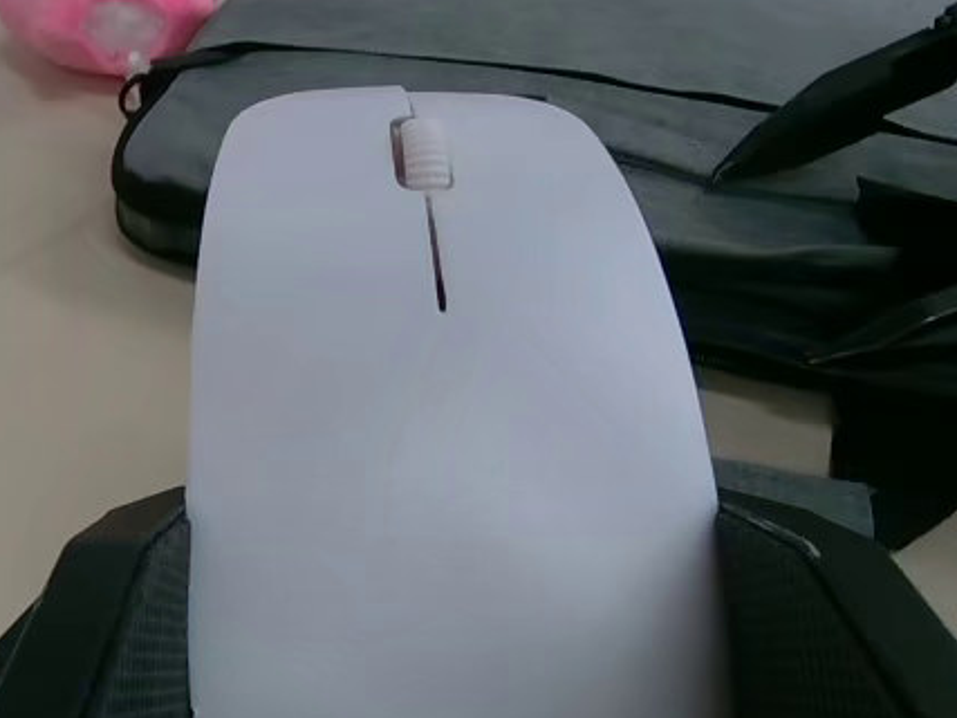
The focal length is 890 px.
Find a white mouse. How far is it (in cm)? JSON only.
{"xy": [462, 683], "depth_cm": 8.2}
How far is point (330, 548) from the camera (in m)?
0.085
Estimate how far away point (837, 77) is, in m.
0.249
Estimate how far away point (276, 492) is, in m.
0.087
